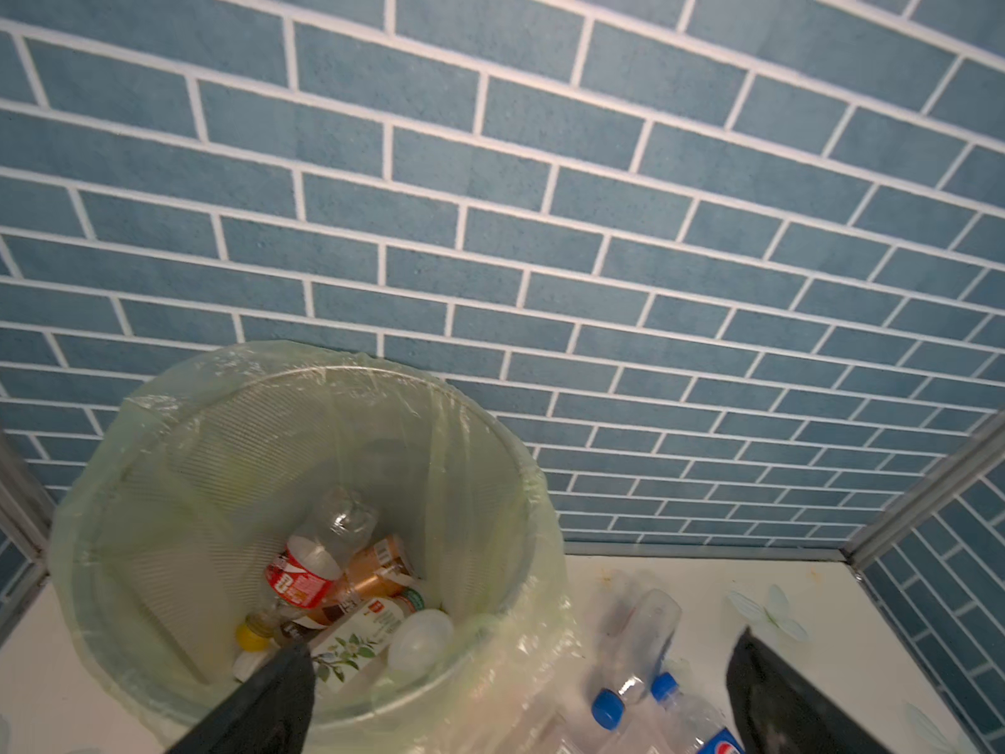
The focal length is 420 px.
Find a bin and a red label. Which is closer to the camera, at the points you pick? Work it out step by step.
Bin: pixel (255, 425), depth ~ 34.8 cm
Red label: pixel (298, 585), depth ~ 39.8 cm
Depths: 34.8 < 39.8
Closer to the camera: bin
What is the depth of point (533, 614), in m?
0.241
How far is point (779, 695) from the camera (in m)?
0.076
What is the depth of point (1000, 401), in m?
0.573
